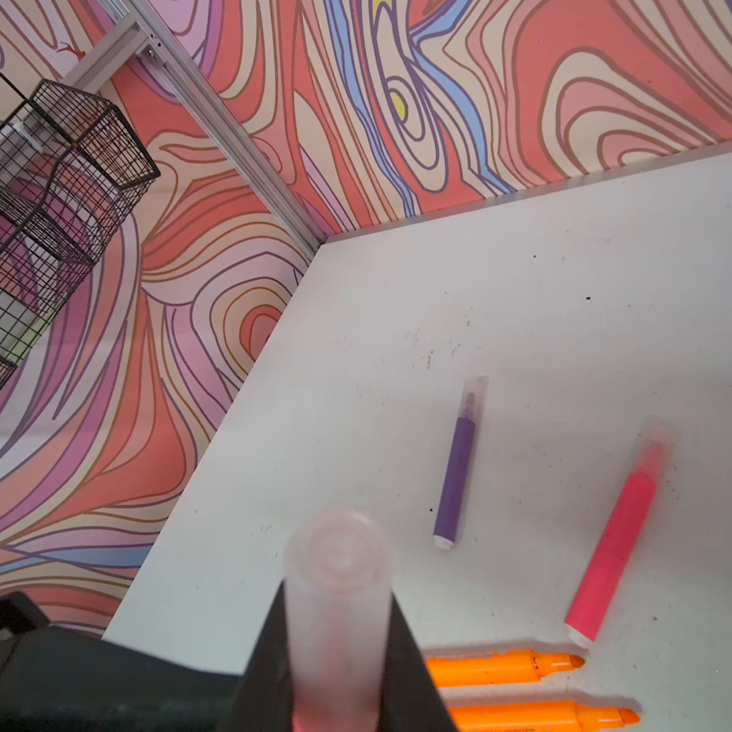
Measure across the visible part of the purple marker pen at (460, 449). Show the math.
Actual size ≈ 14.3 cm
Edge pixels: (442, 548), (475, 377)
Size in pixels = √((475 - 442)² + (548 - 377)²) = 174 px
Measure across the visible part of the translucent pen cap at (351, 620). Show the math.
Actual size ≈ 1.9 cm
Edge pixels: (286, 620), (388, 620)
Size in pixels = 388 - 286 = 102 px
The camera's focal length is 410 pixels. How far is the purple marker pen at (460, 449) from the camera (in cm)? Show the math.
Distance from the camera = focal length × actual size / size in pixels = 410 × 14.3 / 174 = 33.7 cm
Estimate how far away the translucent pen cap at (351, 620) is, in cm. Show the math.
Distance from the camera = focal length × actual size / size in pixels = 410 × 1.9 / 102 = 7.6 cm
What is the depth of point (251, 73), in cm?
55.7
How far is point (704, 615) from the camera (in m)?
0.209
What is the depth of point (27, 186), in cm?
46.7
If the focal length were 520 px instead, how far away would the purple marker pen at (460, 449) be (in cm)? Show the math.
Distance from the camera = focal length × actual size / size in pixels = 520 × 14.3 / 174 = 42.7 cm
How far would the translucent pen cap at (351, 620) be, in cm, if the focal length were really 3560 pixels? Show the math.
Distance from the camera = focal length × actual size / size in pixels = 3560 × 1.9 / 102 = 66.3 cm
